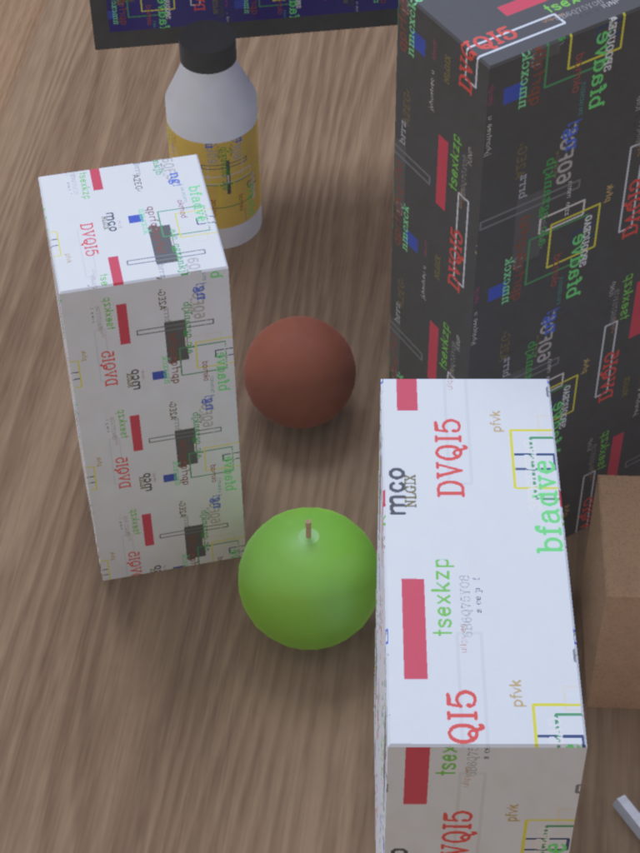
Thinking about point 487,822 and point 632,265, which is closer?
point 487,822

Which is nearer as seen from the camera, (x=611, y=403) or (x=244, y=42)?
(x=611, y=403)

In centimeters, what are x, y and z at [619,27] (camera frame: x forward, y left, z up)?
(68.0, -10.9, 14.6)

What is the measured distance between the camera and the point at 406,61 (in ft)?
2.32

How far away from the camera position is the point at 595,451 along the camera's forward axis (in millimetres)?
864

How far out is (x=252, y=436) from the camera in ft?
3.12

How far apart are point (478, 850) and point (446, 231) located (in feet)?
0.81

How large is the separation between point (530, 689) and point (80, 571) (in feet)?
1.16

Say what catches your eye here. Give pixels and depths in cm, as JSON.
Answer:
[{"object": "bottle", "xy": [217, 127], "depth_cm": 98.5}, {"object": "ball", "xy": [299, 372], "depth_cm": 91.2}]

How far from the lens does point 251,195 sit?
1.03m

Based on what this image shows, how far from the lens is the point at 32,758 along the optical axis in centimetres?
81.9

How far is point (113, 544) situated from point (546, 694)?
13.02 inches

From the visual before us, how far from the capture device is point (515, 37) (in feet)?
2.19

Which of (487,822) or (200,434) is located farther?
(200,434)

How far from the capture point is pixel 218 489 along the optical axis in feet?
2.81

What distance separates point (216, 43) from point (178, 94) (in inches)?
1.40

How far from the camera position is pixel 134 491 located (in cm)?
84.4

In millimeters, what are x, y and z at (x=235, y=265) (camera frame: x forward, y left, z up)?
(1038, 47, 90)
